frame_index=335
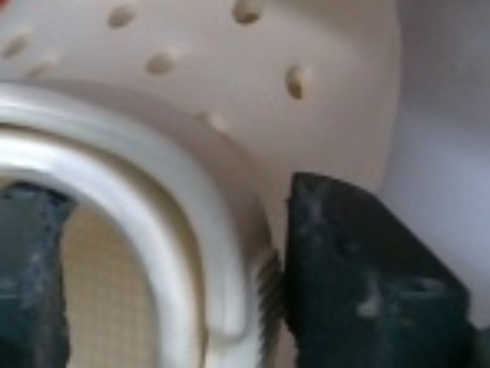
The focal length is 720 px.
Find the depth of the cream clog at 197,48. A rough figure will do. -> Approximately 145 millimetres.
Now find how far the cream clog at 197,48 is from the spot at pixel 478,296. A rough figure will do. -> Approximately 100 millimetres.
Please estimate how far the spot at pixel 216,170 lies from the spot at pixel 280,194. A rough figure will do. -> Approximately 33 millimetres.
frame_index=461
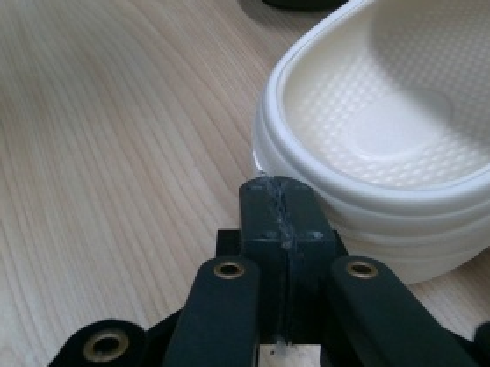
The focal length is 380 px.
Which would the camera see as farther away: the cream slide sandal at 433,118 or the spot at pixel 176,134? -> The spot at pixel 176,134.
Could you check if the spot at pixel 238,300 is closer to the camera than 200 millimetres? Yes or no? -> Yes.
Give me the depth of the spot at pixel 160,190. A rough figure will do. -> Approximately 175 millimetres.
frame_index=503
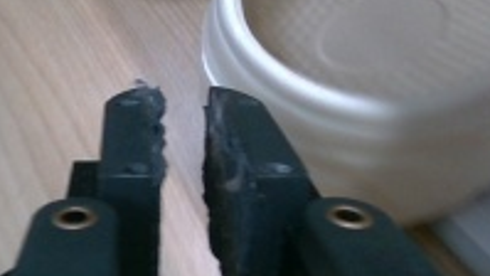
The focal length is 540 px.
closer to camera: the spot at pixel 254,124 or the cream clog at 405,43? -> The spot at pixel 254,124.
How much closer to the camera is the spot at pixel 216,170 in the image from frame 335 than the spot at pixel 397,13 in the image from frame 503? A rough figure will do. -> 68 millimetres.
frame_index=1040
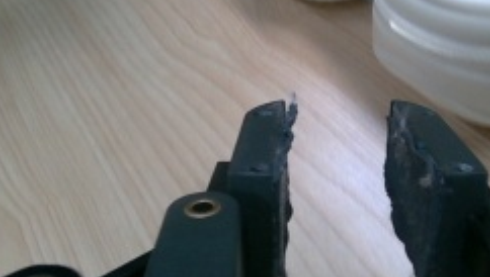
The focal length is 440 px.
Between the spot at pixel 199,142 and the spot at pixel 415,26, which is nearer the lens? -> The spot at pixel 415,26.
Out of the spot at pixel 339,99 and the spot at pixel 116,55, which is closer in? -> The spot at pixel 339,99.
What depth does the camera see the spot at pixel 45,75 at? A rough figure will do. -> Approximately 258 millimetres.
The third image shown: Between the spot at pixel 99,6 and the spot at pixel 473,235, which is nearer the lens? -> The spot at pixel 473,235.
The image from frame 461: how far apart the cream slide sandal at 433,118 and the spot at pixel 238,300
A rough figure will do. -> Approximately 100 millimetres.
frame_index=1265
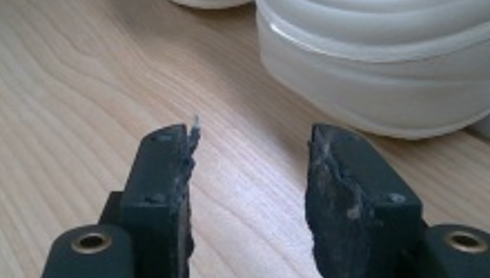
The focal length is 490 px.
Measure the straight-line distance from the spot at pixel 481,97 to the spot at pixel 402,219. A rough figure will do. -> Approximately 91 millimetres.
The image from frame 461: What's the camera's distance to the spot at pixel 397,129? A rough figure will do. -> Approximately 129 millimetres.
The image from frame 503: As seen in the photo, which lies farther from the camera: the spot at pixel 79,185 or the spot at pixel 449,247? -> The spot at pixel 449,247.
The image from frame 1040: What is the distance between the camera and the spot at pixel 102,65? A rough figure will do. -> Approximately 249 millimetres.
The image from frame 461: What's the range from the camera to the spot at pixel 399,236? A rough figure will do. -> Approximately 95 millimetres.
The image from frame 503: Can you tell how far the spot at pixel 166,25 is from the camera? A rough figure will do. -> Approximately 213 millimetres.
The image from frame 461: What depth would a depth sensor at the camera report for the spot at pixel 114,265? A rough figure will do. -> Approximately 158 millimetres.
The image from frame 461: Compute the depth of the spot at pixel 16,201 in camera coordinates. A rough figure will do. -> Approximately 181 millimetres.
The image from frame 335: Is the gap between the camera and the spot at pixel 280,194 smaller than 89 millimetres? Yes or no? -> No.
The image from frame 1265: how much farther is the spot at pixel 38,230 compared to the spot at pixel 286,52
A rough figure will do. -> Approximately 30 millimetres.
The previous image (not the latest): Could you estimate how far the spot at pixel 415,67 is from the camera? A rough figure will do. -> Approximately 140 millimetres.
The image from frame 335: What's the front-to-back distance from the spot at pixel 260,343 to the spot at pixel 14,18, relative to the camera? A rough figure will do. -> Approximately 72 millimetres.
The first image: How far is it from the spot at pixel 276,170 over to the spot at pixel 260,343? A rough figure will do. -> Approximately 45 millimetres.
